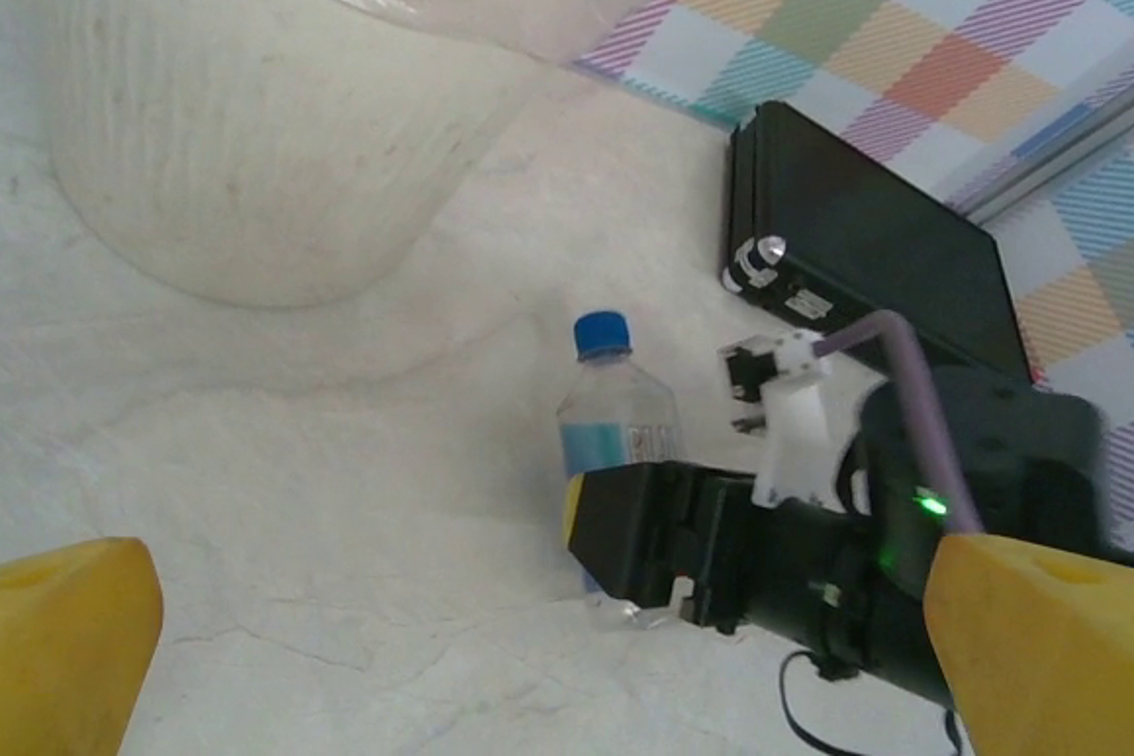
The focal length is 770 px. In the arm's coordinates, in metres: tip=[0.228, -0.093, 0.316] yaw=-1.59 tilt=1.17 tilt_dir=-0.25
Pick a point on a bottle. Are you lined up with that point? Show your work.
Bottle: pixel (617, 427)
Where the gripper would land if lowered vertically: below the picture
Offset right in the picture ≈ 0.162 m
Offset up in the picture ≈ 0.156 m
Picture right, in the arm's axes = (cos(yaw), sin(yaw)) = (cos(-1.59), sin(-1.59)) = (-0.019, -1.000)
Picture up, in the arm's axes = (-sin(yaw), cos(yaw)) = (1.000, -0.019)
Move = offset right * picture right + offset up * picture up = 0.162 * (-0.019, -1.000) + 0.156 * (1.000, -0.019) = (0.153, -0.165) m
Target = tip + move = (0.228, -0.093) + (0.153, -0.165) = (0.381, -0.258) m
Length of the move = sqrt(0.153^2 + (-0.165)^2) = 0.225 m
Lined up (within 0.02 m)? 0.225 >= 0.02, so no
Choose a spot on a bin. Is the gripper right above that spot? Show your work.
Bin: pixel (253, 149)
Where the gripper would land if lowered vertically: below the picture
Offset right in the picture ≈ -0.045 m
Offset up in the picture ≈ 0.199 m
Picture right, in the arm's axes = (cos(yaw), sin(yaw)) = (cos(-1.59), sin(-1.59)) = (-0.019, -1.000)
Picture up, in the arm's axes = (-sin(yaw), cos(yaw)) = (1.000, -0.019)
Move = offset right * picture right + offset up * picture up = -0.045 * (-0.019, -1.000) + 0.199 * (1.000, -0.019) = (0.200, 0.041) m
Target = tip + move = (0.228, -0.093) + (0.200, 0.041) = (0.428, -0.052) m
Length of the move = sqrt(0.200^2 + 0.041^2) = 0.204 m
Lined up (within 0.02 m)? 0.204 >= 0.02, so no
